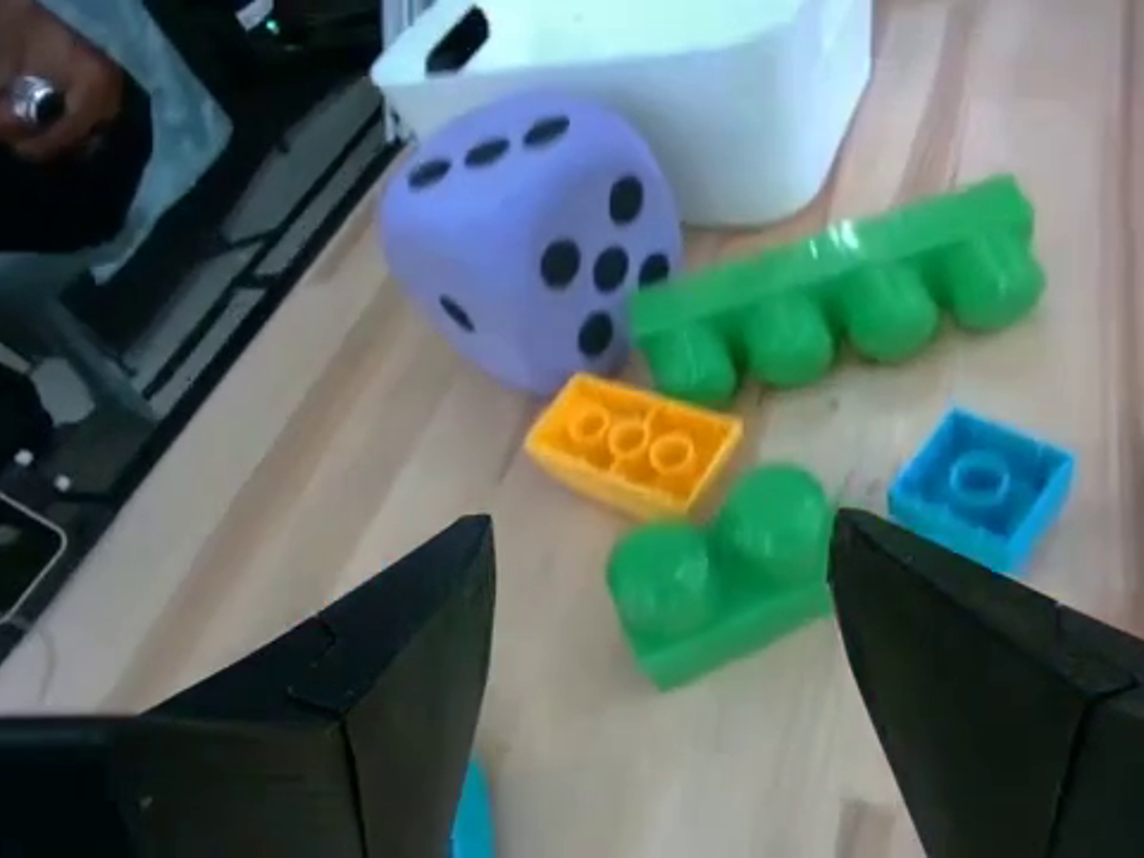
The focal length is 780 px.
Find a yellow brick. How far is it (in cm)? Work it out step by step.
Pixel: (635, 446)
Endpoints: (613, 507), (648, 391)
Size in the image = √((648 − 613)² + (507 − 391)²) = 121 px
Real size ≈ 3.7 cm
Depth = focal length × real size / size in the image = 780 × 3.7 / 121 = 23.9 cm
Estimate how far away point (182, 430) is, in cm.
36.2
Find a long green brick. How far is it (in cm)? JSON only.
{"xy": [837, 301], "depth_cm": 24.2}
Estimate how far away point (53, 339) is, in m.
0.854
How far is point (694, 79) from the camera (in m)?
0.258
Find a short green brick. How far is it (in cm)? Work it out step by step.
Pixel: (718, 573)
Endpoints: (704, 522), (764, 644)
Size in the image = √((764 − 704)² + (644 − 522)²) = 136 px
Real size ≈ 3.6 cm
Depth = focal length × real size / size in the image = 780 × 3.6 / 136 = 20.6 cm
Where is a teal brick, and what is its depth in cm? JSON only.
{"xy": [980, 485], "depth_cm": 19.2}
